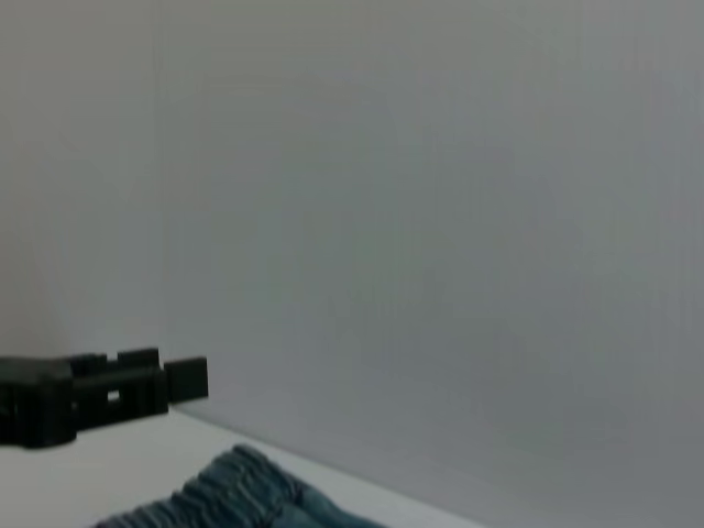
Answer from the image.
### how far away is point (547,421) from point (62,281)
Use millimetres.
~540 millimetres

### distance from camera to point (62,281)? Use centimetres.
The camera is 71.2 centimetres from point (62,281).

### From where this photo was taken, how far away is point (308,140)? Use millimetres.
Roughly 499 millimetres from the viewpoint.

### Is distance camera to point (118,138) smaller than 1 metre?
Yes.

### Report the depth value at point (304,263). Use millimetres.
That's 509 millimetres.

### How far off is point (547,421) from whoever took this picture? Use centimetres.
Roughly 38.5 centimetres from the viewpoint.

